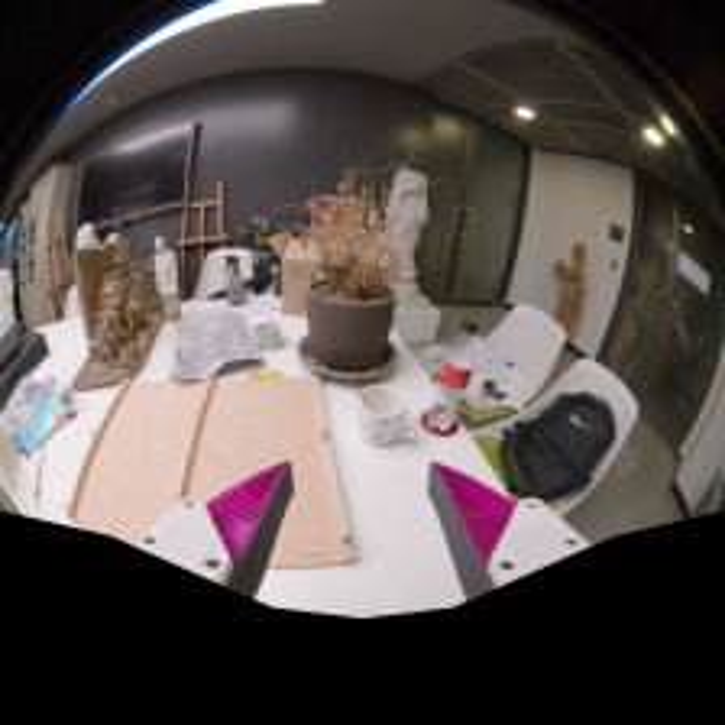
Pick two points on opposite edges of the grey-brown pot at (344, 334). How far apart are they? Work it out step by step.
Physical size ≈ 18.7 cm
Edges: (308, 324), (385, 334)
Size in the image = sqrt((385 - 308)^2 + (334 - 324)^2) = 78 px
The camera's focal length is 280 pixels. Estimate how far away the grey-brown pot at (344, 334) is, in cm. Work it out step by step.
Distance = focal length * physical size / size in the image = 280 * 18.7 / 78 = 67.1 cm
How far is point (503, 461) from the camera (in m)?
0.883
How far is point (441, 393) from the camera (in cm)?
52.7
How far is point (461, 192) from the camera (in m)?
2.781
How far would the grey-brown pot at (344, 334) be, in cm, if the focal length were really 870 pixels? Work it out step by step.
Distance = focal length * physical size / size in the image = 870 * 18.7 / 78 = 208.6 cm
